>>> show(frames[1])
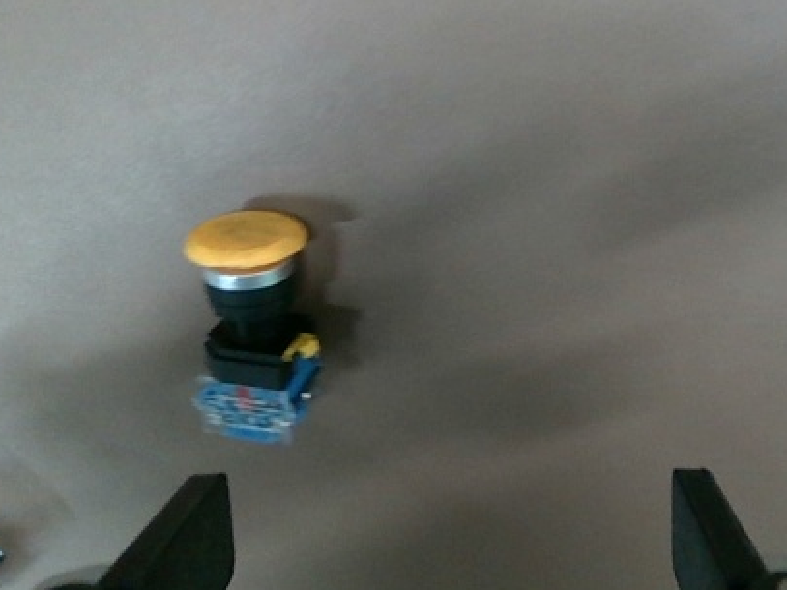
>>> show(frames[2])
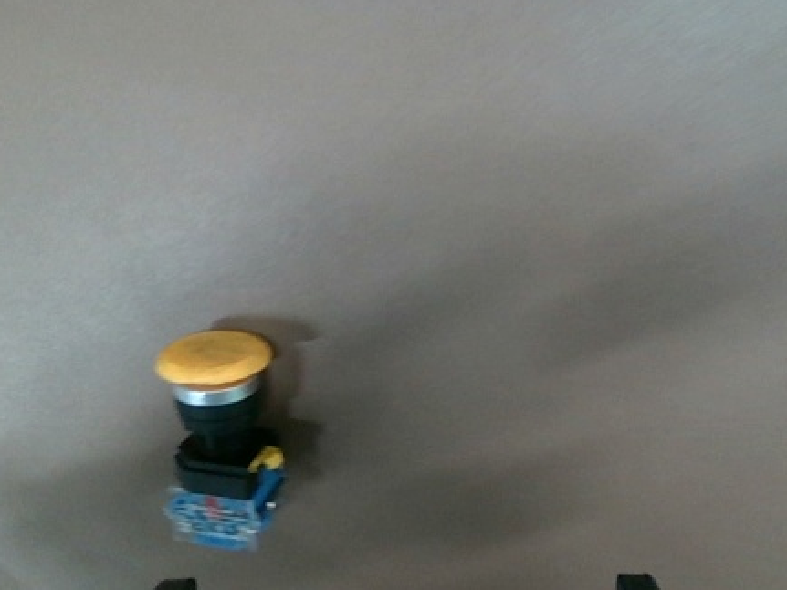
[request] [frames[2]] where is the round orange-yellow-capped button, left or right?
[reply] left
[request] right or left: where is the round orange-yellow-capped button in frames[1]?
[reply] left
